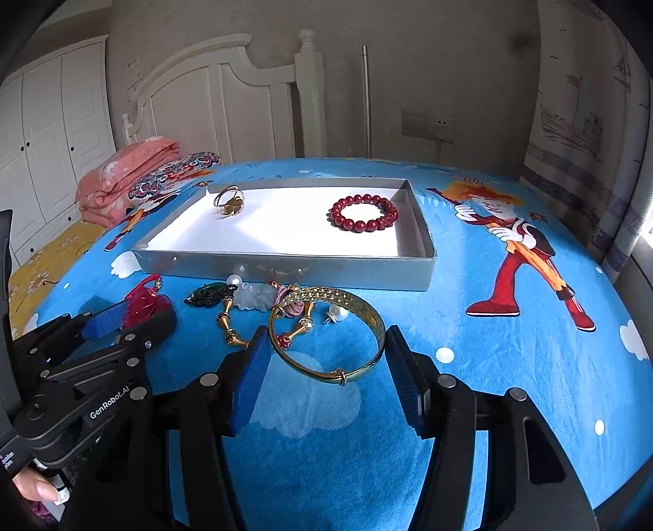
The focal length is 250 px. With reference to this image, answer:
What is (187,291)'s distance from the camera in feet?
0.666

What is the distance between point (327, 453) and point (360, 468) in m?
0.019

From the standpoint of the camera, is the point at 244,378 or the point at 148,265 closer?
the point at 244,378

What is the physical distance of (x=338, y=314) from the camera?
0.544ft

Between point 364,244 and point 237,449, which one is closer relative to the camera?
point 237,449

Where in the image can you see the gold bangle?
(327, 331)

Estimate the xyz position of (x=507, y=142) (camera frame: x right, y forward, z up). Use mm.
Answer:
(559, 561, 398)

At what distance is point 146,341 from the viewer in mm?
117

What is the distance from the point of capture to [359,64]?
1.991 feet

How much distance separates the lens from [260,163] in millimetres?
499

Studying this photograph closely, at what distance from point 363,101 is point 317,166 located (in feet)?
1.182

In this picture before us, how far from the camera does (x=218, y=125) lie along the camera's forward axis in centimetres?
89.0

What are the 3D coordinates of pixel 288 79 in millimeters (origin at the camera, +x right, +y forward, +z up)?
(-137, 673, 651)

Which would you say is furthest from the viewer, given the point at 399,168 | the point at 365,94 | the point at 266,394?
the point at 365,94

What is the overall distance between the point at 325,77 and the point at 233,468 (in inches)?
37.54

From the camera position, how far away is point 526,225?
0.267 meters

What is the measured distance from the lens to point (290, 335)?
0.515 ft

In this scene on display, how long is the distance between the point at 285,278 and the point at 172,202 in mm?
349
